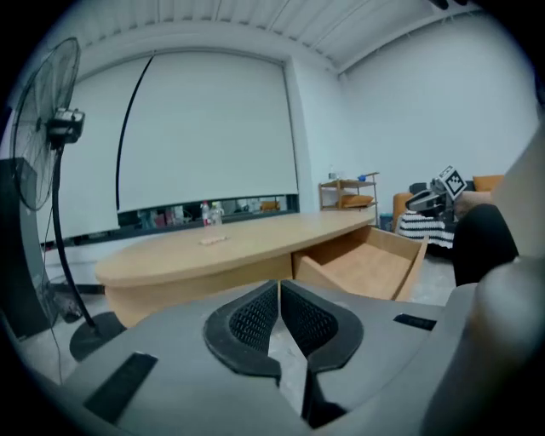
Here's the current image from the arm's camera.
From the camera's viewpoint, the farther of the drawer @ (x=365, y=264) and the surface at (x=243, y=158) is the surface at (x=243, y=158).
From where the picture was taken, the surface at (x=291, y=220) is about 563mm away.
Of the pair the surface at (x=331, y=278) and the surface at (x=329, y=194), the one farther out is the surface at (x=329, y=194).
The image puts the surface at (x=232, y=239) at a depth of 331mm.
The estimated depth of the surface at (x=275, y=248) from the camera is 237mm.
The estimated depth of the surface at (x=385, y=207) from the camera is 1377mm.
